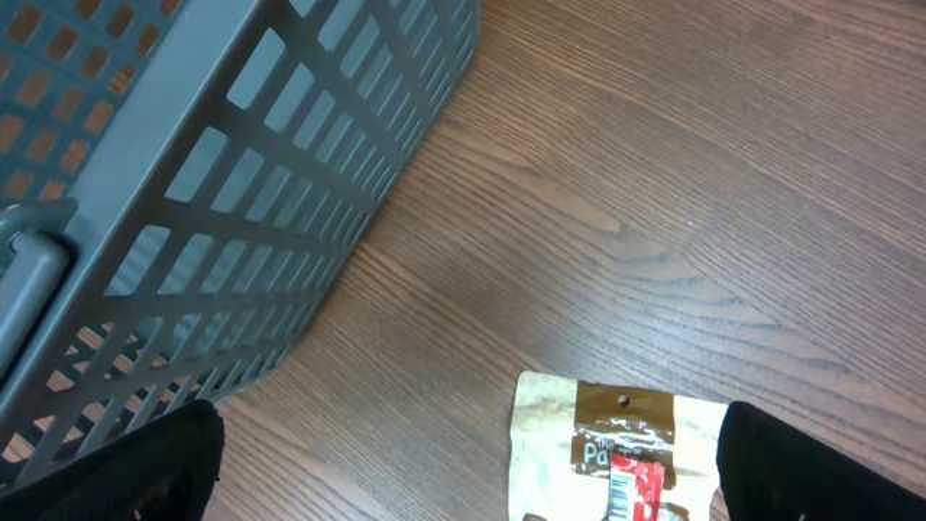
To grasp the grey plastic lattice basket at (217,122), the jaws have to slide left.
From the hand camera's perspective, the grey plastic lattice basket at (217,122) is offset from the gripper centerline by 48 mm up.
